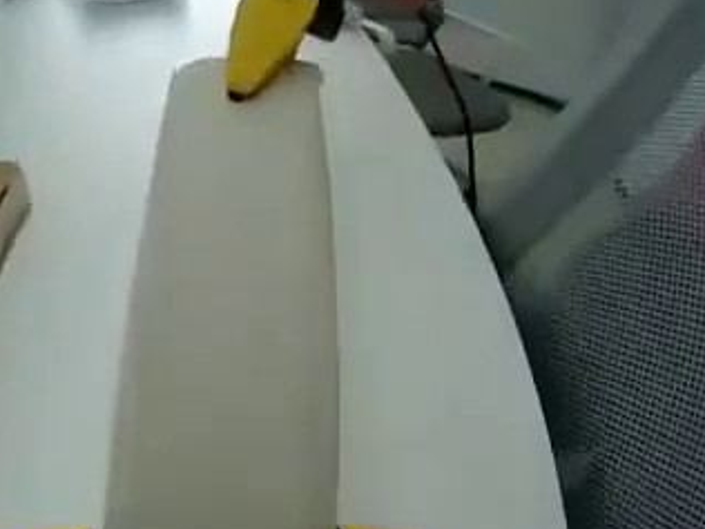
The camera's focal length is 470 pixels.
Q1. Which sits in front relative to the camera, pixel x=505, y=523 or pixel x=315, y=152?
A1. pixel x=315, y=152

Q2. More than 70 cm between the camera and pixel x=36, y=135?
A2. no

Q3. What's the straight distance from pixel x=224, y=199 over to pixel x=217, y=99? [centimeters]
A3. 5.5 cm

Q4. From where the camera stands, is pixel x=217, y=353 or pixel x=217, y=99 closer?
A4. pixel x=217, y=353

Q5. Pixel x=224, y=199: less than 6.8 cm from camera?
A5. no

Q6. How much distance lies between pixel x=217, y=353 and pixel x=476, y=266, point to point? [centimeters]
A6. 22.5 cm

